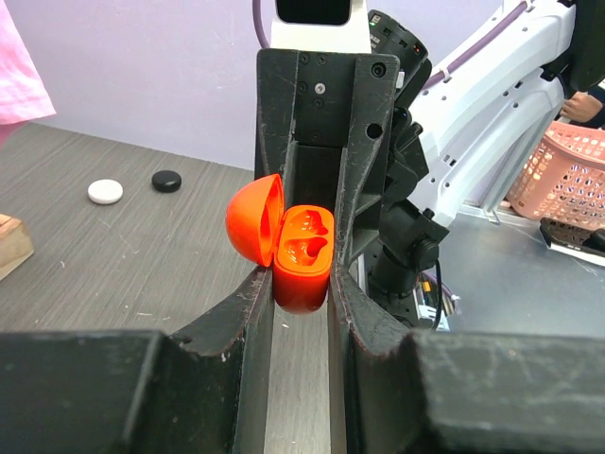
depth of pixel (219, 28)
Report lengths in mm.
622 millimetres
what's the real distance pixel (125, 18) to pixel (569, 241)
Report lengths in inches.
36 inches
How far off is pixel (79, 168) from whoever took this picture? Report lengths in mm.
634 millimetres
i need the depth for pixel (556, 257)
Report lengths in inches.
27 inches
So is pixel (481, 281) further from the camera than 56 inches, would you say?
No
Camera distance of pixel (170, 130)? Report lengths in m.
0.74 metres
